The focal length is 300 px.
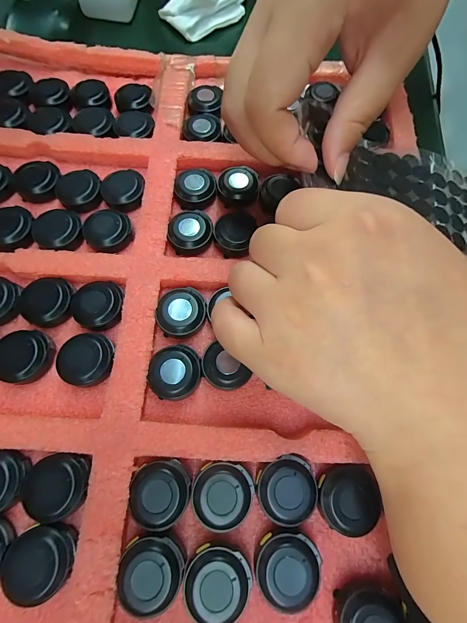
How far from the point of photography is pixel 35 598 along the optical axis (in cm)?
12.8

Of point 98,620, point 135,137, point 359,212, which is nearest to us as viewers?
point 359,212

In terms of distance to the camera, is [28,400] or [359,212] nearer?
[359,212]

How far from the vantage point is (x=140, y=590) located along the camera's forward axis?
0.421ft

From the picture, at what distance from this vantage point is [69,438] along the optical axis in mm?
150

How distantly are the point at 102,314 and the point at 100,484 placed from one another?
0.290ft

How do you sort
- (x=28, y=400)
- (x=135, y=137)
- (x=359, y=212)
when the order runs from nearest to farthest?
1. (x=359, y=212)
2. (x=28, y=400)
3. (x=135, y=137)

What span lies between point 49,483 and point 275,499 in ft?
0.361

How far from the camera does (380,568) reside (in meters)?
0.144

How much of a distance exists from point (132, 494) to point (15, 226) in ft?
0.578

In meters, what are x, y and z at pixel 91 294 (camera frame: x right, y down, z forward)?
(-0.084, -0.010, 0.176)

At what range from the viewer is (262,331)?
117 millimetres

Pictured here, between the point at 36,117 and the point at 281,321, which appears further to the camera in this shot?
the point at 36,117

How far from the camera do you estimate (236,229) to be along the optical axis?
19.8cm

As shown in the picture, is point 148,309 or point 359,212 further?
point 148,309

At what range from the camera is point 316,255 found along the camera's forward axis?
10.5 cm

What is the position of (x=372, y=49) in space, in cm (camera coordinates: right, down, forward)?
(5.9, -11.0, 12.4)

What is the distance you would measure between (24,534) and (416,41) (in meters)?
0.277

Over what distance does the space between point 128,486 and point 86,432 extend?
0.034m

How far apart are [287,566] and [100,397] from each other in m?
0.125

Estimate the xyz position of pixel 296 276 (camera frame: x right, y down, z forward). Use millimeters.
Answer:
(23, -13, 109)

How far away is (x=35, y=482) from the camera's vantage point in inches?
5.69

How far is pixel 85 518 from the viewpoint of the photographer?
0.456ft
